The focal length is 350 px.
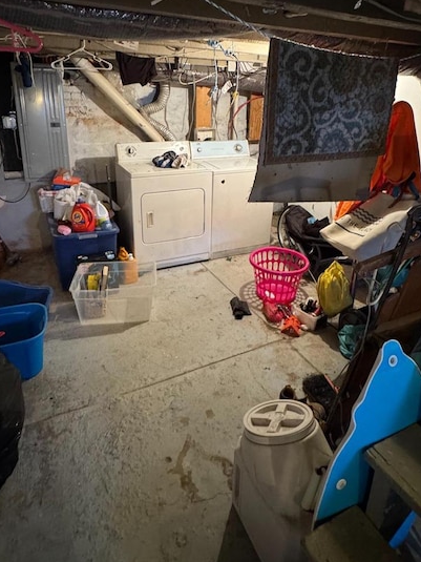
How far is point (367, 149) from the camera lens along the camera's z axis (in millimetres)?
1938

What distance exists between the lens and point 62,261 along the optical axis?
2984mm

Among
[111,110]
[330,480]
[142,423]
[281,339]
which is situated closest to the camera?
[330,480]

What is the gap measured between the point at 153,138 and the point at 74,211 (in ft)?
4.15

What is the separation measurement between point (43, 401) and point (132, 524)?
85 centimetres

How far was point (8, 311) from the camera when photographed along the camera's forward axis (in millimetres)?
2254

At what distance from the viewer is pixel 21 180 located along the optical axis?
335 centimetres

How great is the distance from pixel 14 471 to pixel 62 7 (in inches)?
81.0

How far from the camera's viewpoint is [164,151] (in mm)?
3516

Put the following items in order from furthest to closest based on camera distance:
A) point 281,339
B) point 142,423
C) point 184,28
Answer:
1. point 281,339
2. point 142,423
3. point 184,28

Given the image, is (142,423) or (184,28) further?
(142,423)

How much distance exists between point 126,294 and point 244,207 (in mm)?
1570

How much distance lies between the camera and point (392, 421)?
1129mm

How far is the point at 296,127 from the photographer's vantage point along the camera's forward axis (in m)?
1.63

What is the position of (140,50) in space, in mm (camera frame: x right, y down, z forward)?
(-579, -1896, 2516)

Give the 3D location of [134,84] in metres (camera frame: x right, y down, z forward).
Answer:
(-0.79, -2.06, 3.27)

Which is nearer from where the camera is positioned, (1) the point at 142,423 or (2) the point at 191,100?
(1) the point at 142,423

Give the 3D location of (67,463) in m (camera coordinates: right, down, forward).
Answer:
(-0.67, 0.82, 1.82)

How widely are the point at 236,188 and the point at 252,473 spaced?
2555mm

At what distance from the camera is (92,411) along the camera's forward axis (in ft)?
6.80

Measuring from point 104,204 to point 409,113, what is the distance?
2763 millimetres

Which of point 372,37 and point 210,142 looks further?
point 210,142

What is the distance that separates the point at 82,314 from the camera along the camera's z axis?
8.81 ft
